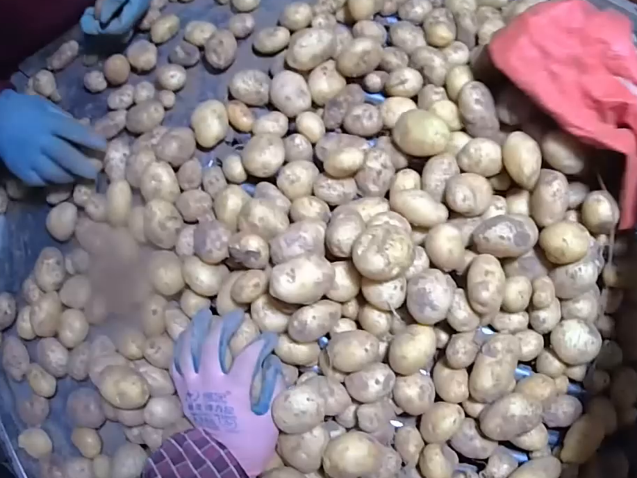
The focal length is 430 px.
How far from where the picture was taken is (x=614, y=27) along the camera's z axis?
310mm

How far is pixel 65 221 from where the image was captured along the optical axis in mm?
475

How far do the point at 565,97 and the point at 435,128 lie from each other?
0.419 feet

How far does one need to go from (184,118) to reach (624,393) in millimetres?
613

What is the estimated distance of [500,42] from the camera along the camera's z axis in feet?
1.116

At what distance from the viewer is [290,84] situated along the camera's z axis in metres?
0.452

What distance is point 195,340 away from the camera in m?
0.359

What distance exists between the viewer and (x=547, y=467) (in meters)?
0.316

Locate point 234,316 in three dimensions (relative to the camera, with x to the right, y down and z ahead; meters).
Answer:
(-0.078, 0.069, 0.383)

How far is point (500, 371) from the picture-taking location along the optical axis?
0.342m

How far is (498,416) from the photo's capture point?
334 millimetres

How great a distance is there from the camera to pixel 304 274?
1.153 feet

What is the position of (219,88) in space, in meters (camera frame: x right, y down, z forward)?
(-0.134, -0.192, 0.519)

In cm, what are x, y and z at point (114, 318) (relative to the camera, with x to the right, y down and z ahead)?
(-24.3, 8.5, 45.3)
